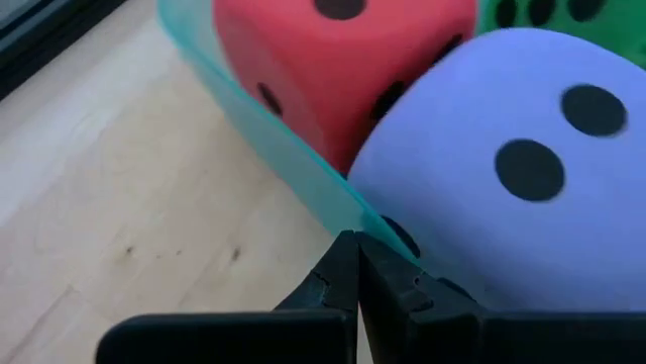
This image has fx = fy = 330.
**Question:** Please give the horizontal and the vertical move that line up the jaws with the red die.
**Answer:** 1 cm to the left; 6 cm up

